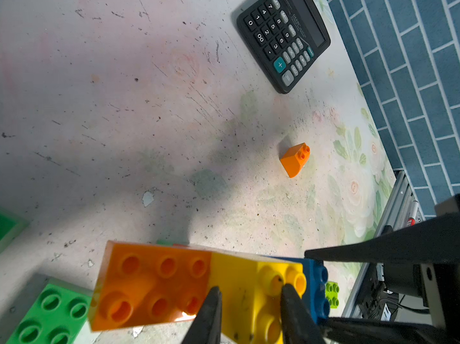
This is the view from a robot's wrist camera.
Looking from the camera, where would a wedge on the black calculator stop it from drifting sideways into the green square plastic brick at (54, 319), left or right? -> left
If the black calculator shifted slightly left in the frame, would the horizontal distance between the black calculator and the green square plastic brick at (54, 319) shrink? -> yes
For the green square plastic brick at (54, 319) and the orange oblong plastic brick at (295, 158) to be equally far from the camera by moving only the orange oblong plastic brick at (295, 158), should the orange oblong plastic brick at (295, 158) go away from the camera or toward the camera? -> toward the camera
